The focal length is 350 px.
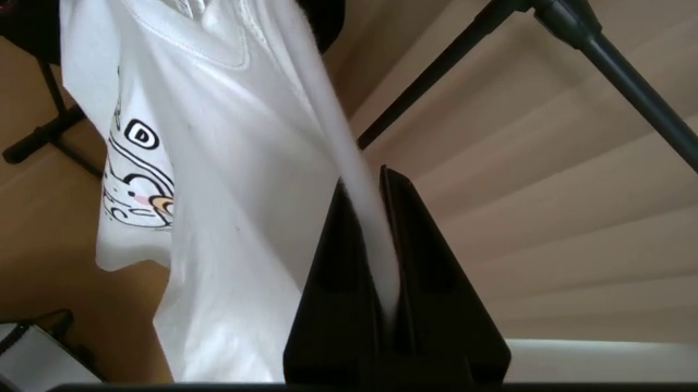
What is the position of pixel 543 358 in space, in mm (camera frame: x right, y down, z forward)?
(642, 533, 1125)

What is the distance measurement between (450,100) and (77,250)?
44.91 inches

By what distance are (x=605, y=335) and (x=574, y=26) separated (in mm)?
1059

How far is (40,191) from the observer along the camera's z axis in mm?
1056

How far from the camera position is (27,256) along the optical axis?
98.8 centimetres

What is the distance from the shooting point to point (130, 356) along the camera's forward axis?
102.2cm

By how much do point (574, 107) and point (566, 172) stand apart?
15.2 cm

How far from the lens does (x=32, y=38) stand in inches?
21.14

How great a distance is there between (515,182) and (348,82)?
43.5 cm

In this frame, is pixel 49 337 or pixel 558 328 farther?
pixel 558 328

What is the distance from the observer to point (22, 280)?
966mm

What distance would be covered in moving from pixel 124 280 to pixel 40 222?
0.957ft

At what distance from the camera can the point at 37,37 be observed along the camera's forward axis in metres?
0.535

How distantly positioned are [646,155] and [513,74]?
259mm

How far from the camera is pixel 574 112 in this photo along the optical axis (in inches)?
23.16

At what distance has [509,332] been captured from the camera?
129.8cm

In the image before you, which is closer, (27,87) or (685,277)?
(685,277)

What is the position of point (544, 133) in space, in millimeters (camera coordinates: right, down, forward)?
(368, -116, 645)

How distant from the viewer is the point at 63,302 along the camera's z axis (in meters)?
0.990

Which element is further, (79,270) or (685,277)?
(79,270)

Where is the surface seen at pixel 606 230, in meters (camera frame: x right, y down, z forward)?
(0.553, 0.074, 0.734)
